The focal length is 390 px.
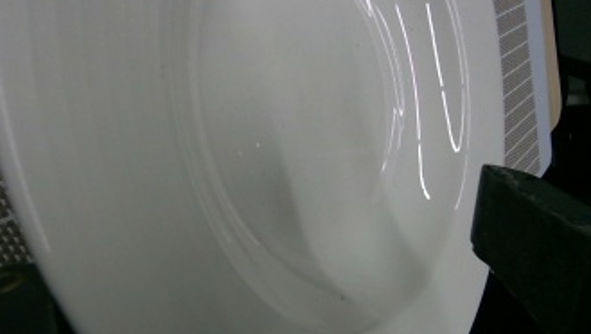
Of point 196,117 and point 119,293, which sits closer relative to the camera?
point 119,293

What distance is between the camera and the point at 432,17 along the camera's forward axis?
0.527 feet

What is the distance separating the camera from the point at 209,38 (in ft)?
0.329

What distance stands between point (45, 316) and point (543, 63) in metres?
0.337

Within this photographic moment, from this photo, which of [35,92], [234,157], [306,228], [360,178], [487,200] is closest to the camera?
[35,92]

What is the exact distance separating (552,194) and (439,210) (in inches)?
3.69

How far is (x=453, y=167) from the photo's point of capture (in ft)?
0.562

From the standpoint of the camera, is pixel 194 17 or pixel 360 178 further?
pixel 360 178

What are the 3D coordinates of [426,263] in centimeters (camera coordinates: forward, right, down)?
(16.0, 5.3, 3.9)

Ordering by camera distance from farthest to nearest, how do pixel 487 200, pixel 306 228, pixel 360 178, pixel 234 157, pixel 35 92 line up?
pixel 360 178 → pixel 306 228 → pixel 234 157 → pixel 487 200 → pixel 35 92

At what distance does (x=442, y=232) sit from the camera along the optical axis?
0.167 meters

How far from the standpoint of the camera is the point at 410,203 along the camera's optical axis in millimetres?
164

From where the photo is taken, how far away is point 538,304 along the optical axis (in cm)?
7.1

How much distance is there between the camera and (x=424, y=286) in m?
0.155

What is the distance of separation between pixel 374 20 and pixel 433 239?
92mm

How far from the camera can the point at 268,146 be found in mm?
123

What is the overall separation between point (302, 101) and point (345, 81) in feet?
0.070

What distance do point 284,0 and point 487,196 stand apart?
0.081 m

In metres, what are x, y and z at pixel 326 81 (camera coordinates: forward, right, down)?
(0.138, 0.011, -0.030)

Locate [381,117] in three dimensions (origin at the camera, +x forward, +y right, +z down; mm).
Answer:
(158, 35, -20)

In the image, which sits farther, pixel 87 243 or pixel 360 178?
pixel 360 178

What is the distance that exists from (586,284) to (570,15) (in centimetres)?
148.1

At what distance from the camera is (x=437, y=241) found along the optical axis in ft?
0.539
